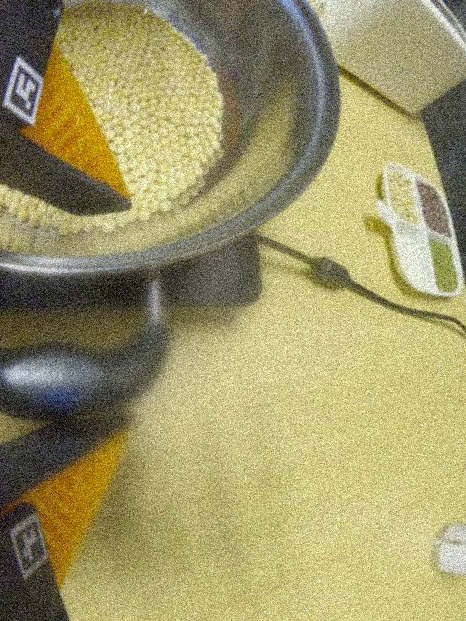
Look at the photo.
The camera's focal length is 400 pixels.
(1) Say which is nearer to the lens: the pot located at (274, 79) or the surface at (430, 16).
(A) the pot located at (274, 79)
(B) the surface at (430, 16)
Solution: A
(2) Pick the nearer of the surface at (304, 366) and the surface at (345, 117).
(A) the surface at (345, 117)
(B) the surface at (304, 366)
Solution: B
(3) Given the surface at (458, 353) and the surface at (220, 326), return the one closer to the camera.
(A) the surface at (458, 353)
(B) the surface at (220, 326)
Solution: B
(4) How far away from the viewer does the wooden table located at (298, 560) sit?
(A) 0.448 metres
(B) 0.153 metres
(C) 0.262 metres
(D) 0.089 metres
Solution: C
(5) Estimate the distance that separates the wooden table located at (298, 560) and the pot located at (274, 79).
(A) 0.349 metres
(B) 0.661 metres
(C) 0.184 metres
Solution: A
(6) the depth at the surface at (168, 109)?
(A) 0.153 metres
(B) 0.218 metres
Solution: B
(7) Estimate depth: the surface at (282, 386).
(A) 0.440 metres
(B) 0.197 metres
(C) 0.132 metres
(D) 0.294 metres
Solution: D
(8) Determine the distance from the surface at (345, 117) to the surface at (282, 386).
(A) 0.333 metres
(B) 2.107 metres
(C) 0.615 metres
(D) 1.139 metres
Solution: A
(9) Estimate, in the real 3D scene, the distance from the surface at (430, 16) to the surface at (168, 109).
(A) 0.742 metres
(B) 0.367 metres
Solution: B
